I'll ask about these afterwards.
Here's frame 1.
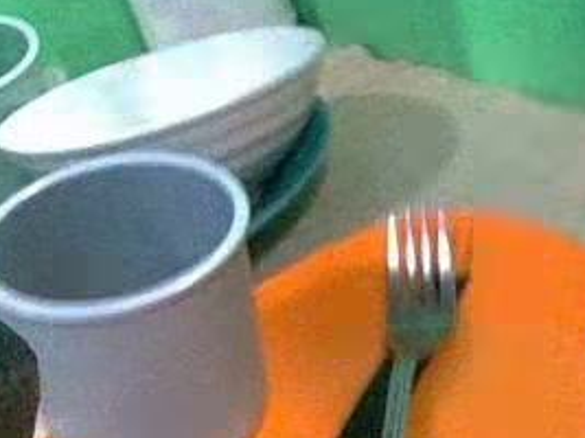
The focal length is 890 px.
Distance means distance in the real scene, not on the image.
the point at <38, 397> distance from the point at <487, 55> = 38.4 centimetres
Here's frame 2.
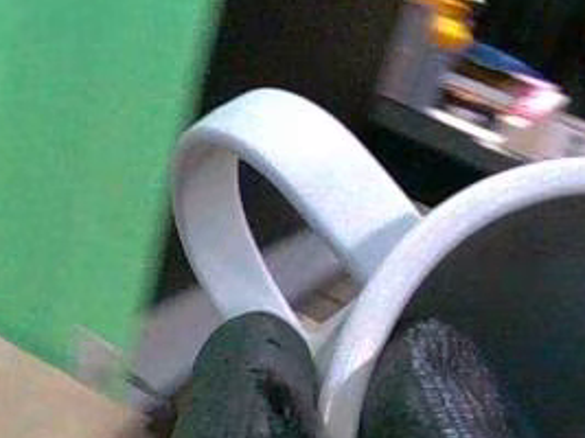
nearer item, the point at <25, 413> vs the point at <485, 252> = The point at <485, 252>
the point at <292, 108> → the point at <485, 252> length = 3.0 centimetres
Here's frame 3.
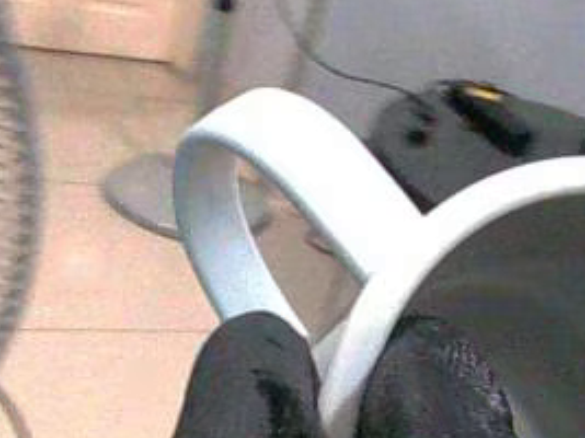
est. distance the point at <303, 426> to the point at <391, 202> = 3.6 centimetres
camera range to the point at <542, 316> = 12.5 centimetres
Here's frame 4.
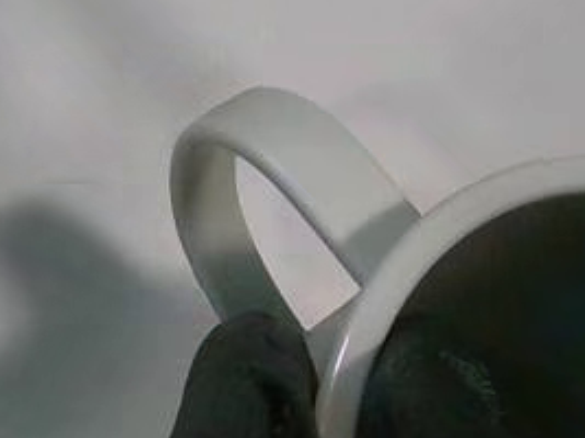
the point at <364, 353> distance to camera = 8.3 centimetres
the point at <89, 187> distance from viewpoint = 20.1 centimetres
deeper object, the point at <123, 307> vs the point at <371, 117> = The point at <371, 117>
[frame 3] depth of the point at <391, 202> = 9.9 centimetres
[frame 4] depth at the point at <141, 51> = 21.2 centimetres
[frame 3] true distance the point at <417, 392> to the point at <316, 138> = 3.9 centimetres
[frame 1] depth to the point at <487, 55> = 44.7 centimetres
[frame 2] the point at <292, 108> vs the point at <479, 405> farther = The point at <292, 108>
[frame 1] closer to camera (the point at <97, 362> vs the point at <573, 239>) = The point at <97, 362>
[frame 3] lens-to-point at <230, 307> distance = 12.2 centimetres
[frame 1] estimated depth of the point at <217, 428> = 26.3 centimetres
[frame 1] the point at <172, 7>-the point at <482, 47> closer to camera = The point at <482, 47>
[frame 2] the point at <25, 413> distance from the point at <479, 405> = 29.7 centimetres
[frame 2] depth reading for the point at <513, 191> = 9.9 centimetres
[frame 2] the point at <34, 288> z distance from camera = 32.8 centimetres
